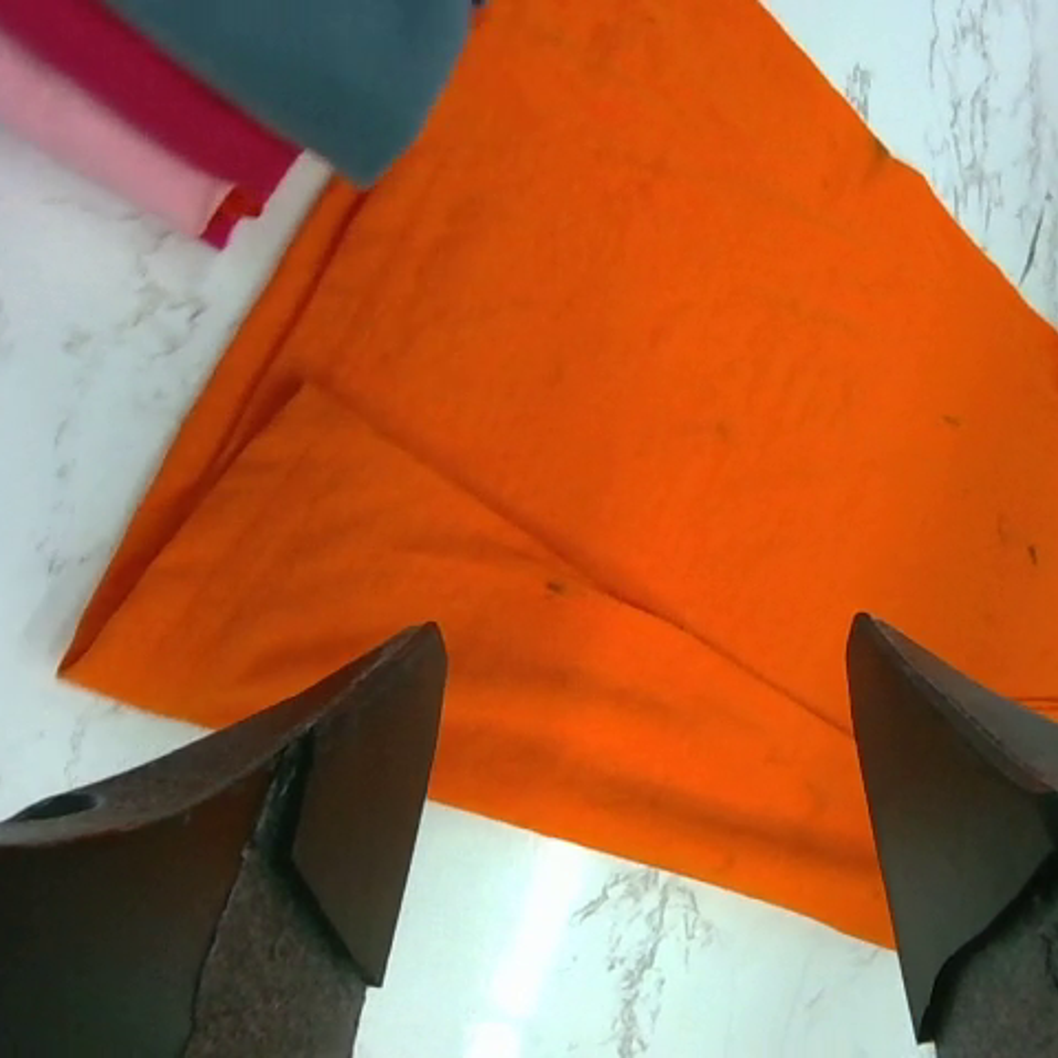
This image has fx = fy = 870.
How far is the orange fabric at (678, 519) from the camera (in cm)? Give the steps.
Actual size ~ 33.3 cm
Edges: (577, 838), (820, 78)
Size in pixels = sqrt((820 - 577)**2 + (838 - 78)**2) = 798 px
Distance = focal length * actual size / size in pixels = 870 * 33.3 / 798 = 36.3 cm
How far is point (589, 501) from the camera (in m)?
0.32
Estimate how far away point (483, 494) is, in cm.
29.1
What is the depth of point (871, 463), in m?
0.41
